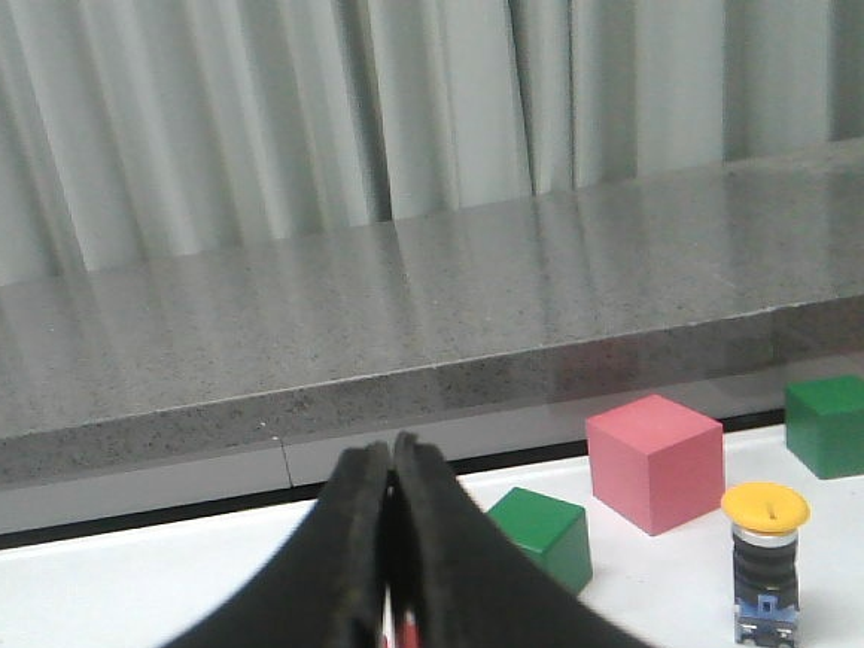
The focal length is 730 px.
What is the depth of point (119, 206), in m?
1.184
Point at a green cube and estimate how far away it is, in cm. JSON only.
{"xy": [547, 529], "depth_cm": 41.3}
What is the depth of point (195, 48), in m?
1.125
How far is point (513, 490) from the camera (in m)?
0.453
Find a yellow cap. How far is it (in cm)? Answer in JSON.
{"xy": [763, 507], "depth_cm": 35.4}
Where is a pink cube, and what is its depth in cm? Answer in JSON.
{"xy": [657, 461], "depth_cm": 45.3}
